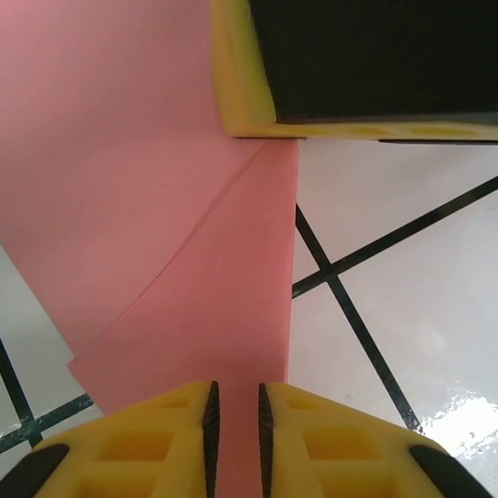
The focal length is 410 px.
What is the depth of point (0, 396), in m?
0.120
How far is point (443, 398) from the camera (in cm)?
12.3
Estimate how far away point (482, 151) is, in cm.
13.7
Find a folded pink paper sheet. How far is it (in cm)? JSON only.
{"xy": [163, 208], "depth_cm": 12.9}
